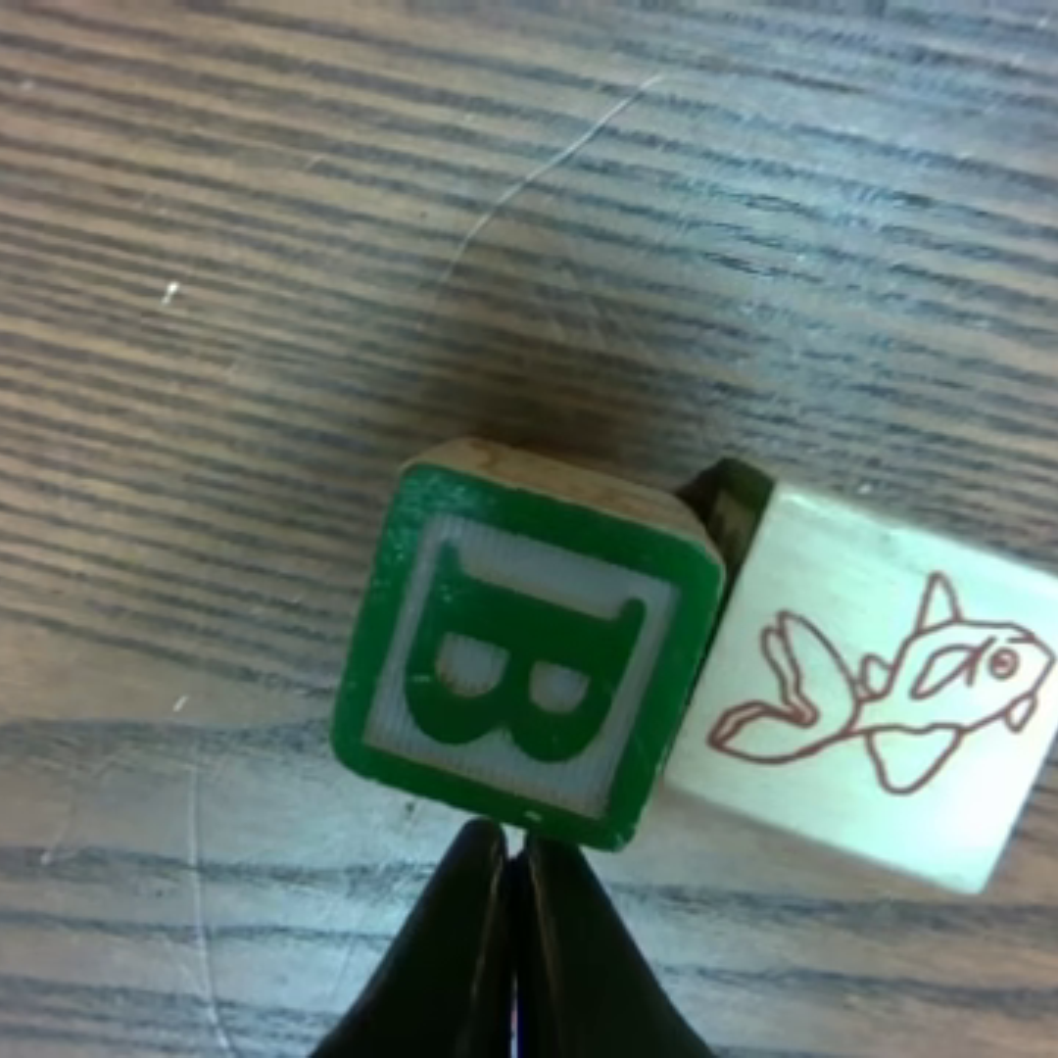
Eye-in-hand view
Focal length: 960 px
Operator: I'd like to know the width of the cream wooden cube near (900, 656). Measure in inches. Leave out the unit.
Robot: 1.2
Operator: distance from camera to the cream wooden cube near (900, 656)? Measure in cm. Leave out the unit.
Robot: 8.1
